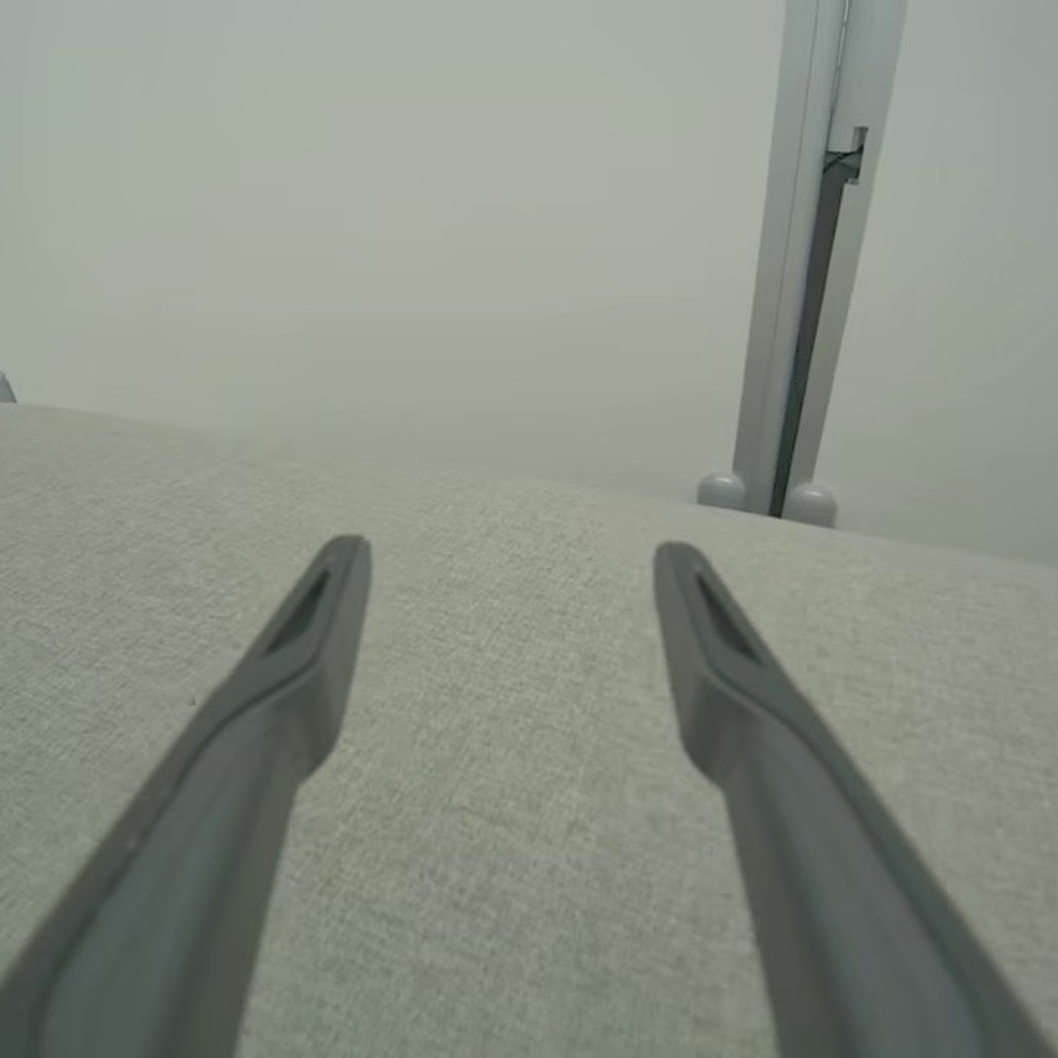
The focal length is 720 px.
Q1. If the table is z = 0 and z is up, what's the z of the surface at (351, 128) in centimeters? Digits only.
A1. 14.8

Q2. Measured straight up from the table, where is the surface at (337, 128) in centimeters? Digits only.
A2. 14.8

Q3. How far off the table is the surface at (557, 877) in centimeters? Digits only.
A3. 0.0

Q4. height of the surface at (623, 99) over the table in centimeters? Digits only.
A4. 16.2

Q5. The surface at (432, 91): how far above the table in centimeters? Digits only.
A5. 17.2

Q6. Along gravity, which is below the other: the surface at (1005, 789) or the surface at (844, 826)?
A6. surface at (1005, 789)

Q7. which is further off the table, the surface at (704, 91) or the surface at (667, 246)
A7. surface at (704, 91)

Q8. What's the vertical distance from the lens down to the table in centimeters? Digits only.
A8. 14.9

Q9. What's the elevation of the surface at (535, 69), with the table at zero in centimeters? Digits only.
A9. 18.3

